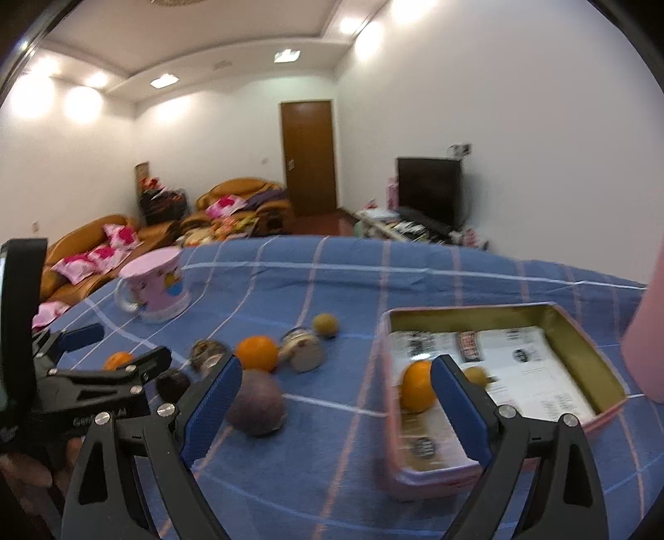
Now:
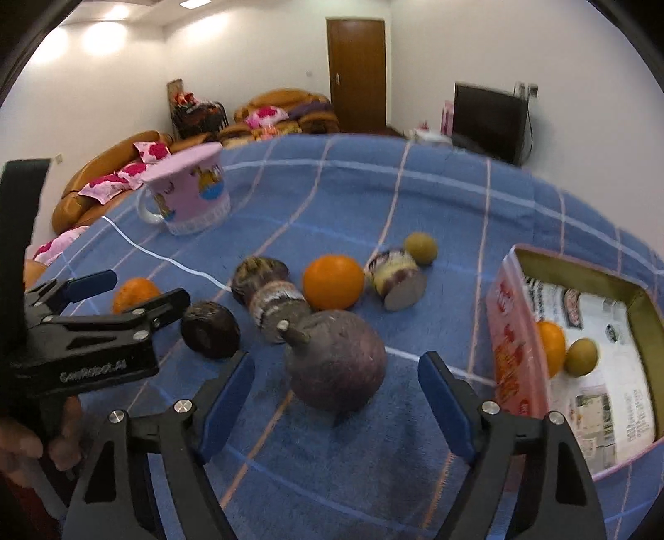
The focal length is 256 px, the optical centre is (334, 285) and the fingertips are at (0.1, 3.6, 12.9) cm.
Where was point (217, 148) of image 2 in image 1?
[178, 253]
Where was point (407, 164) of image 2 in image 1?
[321, 259]
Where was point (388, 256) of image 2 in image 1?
[292, 333]
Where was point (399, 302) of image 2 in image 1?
[303, 364]
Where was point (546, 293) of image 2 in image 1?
[437, 341]
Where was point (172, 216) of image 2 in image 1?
[145, 306]
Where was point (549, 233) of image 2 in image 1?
[444, 290]
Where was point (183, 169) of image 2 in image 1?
[152, 271]
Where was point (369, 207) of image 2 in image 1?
[291, 297]
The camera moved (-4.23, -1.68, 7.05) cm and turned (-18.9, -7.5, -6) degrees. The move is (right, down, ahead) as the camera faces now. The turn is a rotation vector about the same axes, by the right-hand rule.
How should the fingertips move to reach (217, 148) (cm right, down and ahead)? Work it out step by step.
Match in image 1: (178, 253)
Lens distortion: too large to triangulate
Estimated depth ~ 22.6 cm
Right of the camera ~ -12.7 cm
Down from the camera ~ -14.9 cm
Offset = (right, down, depth) - fingertips = (-12.7, -14.9, 22.6) - (0.1, 3.6, 12.9) = (-12.8, -18.5, 9.7) cm
Would the fingertips close on that exact spot? no
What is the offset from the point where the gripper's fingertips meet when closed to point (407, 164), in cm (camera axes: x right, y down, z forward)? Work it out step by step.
Match in image 1: (321, 259)
Lens distortion: too large to triangulate
Estimated depth ~ 23.3 cm
Right of the camera ~ 7.4 cm
Down from the camera ~ -12.4 cm
Offset = (right, down, depth) - fingertips = (7.4, -12.4, 23.3) - (0.1, 3.6, 12.9) = (7.3, -16.0, 10.4) cm
Would the fingertips close on that exact spot? no
